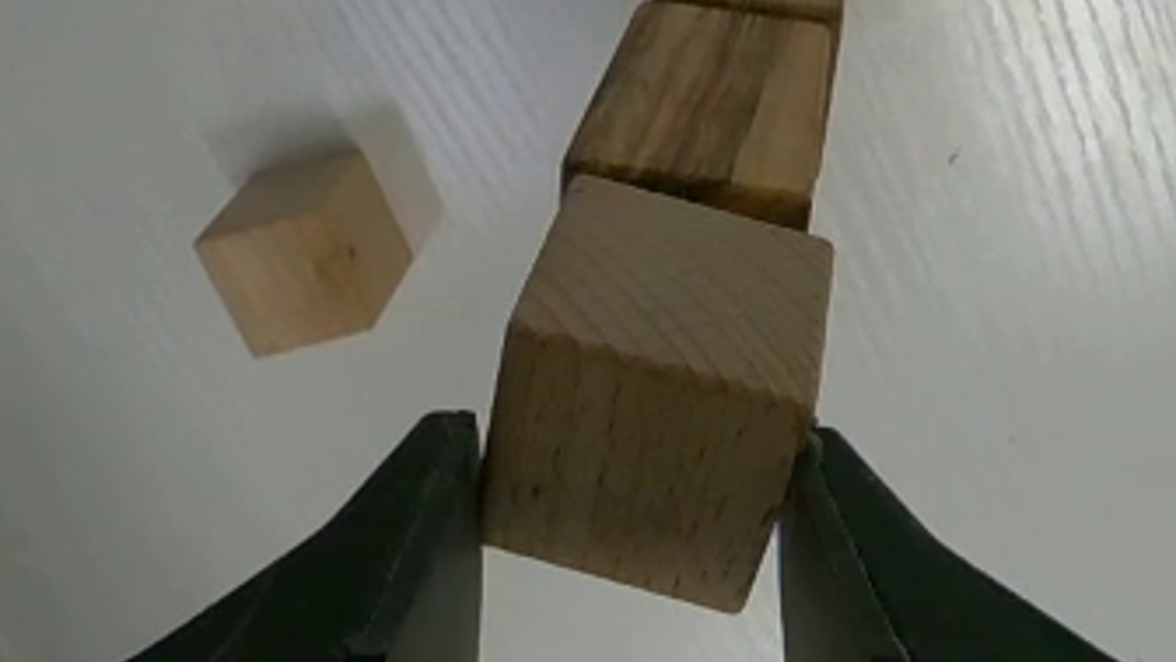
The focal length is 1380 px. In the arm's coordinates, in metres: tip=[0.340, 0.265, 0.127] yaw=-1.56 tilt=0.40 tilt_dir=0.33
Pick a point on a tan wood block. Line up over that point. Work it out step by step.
Tan wood block: at (306, 253)
Where the gripper would land: (629, 452)
Offset right in the image ≈ -0.083 m
Offset up in the image ≈ -0.041 m (measured in the arm's xy plane; from this camera angle, the point appears above the landing spot)
Image right, in the arm's axes = (cos(yaw), sin(yaw)) = (cos(-1.56), sin(-1.56)) = (0.011, -1.000)
Image up, in the arm's axes = (-sin(yaw), cos(yaw)) = (1.000, 0.011)
Move = offset right * image right + offset up * image up = -0.083 * (0.011, -1.000) + (-0.041) * (1.000, 0.011) = (-0.042, 0.083) m
Target = tip + move = (0.340, 0.265) + (-0.042, 0.083) = (0.298, 0.348) m
Length of the move = sqrt((-0.042)^2 + 0.083^2) = 0.093 m
Lined up already (within 0.02 m)? 0.093 >= 0.02, so no
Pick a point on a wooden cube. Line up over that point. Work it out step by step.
Wooden cube: at (666, 338)
Where the gripper would land: (629, 452)
Offset right in the image ≈ 0.005 m
Offset up in the image ≈ 0.020 m
Image right, in the arm's axes = (cos(yaw), sin(yaw)) = (cos(-1.56), sin(-1.56)) = (0.011, -1.000)
Image up, in the arm's axes = (-sin(yaw), cos(yaw)) = (1.000, 0.011)
Move = offset right * image right + offset up * image up = 0.005 * (0.011, -1.000) + 0.020 * (1.000, 0.011) = (0.020, -0.005) m
Target = tip + move = (0.340, 0.265) + (0.020, -0.005) = (0.360, 0.260) m
Length of the move = sqrt(0.020^2 + (-0.005)^2) = 0.021 m
Lined up already (within 0.02 m)? 0.021 >= 0.02, so no
